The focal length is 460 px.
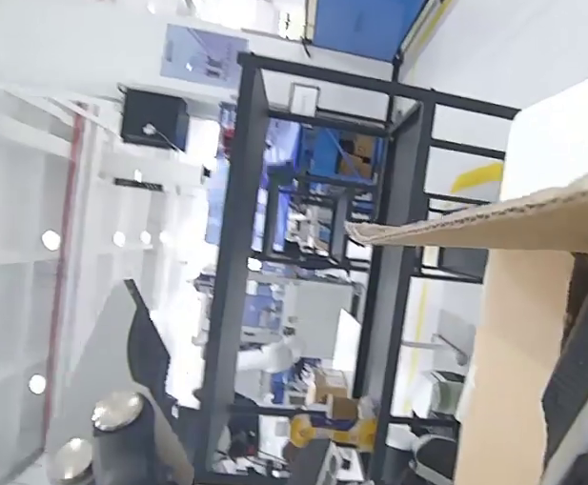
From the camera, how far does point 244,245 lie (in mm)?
921

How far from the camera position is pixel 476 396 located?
13.56 inches

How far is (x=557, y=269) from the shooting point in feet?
0.817

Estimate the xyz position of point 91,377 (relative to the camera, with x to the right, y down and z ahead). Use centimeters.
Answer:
(-3.8, 2.6, 9.9)

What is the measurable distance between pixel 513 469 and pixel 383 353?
70.4 centimetres

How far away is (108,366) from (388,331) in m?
0.901

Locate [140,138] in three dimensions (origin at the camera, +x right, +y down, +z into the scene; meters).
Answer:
(-1.202, -0.809, 3.946)

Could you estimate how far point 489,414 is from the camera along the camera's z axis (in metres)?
0.316

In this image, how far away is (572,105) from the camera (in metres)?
0.533

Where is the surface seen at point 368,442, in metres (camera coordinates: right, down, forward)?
(0.145, 0.400, 0.915)

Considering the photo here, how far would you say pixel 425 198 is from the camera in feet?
2.842

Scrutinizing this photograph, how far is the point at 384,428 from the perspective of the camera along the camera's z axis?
2.912ft

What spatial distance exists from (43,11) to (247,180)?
3.554 meters

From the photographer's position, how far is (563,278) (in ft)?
0.783

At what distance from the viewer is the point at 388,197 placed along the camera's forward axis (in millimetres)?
1139

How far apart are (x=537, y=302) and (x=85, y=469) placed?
0.852ft
